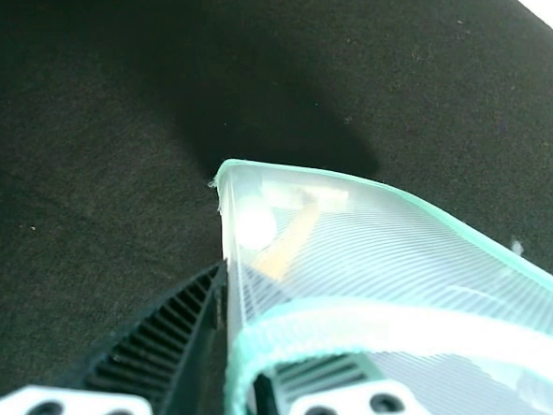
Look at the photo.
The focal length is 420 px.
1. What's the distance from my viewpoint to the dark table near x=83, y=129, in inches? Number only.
8.3
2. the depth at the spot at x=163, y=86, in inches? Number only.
8.4
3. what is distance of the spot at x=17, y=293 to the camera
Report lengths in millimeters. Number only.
221
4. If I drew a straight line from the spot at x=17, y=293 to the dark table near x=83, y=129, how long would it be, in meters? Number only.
0.095
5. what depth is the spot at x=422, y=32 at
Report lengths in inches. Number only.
9.1
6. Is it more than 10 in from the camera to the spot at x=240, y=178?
nope
